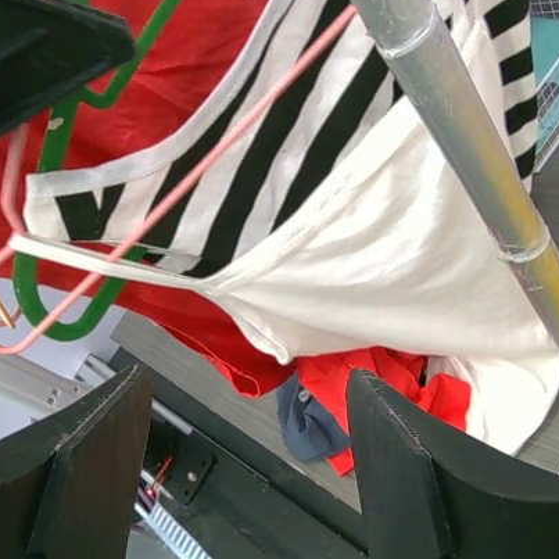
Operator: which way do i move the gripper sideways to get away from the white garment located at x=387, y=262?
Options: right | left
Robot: left
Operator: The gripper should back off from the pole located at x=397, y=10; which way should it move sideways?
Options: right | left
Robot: left
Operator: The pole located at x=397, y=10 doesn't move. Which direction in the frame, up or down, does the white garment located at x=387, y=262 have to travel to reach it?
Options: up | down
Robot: up
